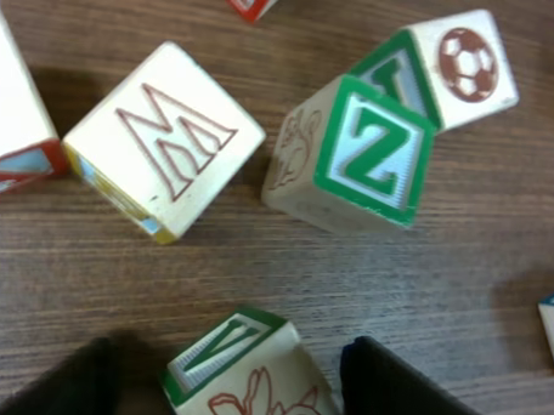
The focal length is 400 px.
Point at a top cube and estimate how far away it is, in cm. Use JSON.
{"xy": [437, 67], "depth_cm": 10.8}
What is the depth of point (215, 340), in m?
0.103
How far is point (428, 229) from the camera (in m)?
0.144
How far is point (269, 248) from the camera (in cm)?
12.3
